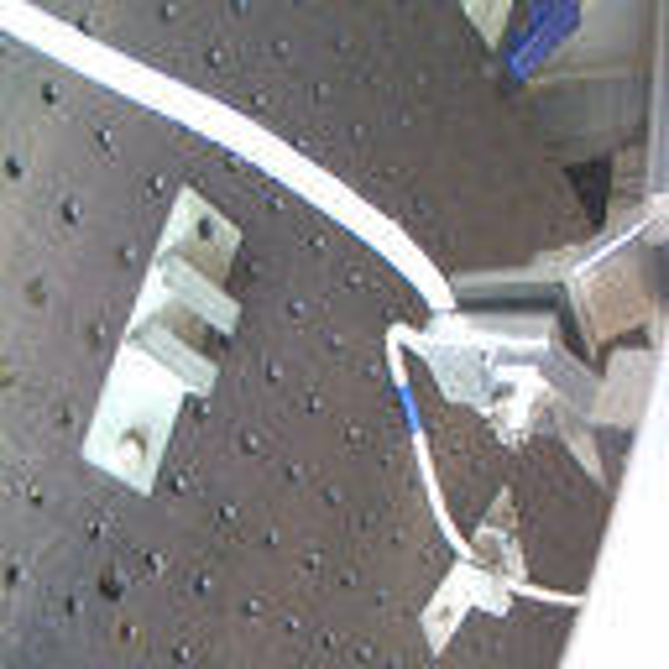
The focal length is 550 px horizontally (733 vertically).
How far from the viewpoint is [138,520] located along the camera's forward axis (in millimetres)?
200

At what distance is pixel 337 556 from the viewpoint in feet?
0.846

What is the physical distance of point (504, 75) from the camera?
0.340 metres

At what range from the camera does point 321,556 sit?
252 millimetres

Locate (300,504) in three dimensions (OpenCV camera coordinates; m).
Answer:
(-0.013, 0.059, 0.246)

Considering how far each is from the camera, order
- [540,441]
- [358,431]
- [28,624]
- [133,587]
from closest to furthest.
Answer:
[28,624], [133,587], [358,431], [540,441]

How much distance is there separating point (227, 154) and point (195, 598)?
0.459 ft

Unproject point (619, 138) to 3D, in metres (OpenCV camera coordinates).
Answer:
(0.534, -0.270, 0.898)

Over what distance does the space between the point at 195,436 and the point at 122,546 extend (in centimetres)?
4.4

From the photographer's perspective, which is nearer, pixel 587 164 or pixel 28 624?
pixel 28 624

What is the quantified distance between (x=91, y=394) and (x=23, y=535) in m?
0.047

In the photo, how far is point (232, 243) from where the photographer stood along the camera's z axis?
0.725 ft

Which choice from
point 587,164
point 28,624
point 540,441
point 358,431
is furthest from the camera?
point 587,164

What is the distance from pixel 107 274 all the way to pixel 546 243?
298 millimetres

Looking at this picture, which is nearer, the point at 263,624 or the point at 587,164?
the point at 263,624

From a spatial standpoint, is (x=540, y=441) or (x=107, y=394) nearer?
(x=107, y=394)

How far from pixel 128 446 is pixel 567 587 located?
1.175ft

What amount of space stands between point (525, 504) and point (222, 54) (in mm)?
287

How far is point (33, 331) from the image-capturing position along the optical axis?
0.177 m

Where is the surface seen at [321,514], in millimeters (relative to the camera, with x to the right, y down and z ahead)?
(-4, 64, 252)

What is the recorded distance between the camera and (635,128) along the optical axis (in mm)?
863

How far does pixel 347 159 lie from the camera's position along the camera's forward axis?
0.262 metres

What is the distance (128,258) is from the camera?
0.200m
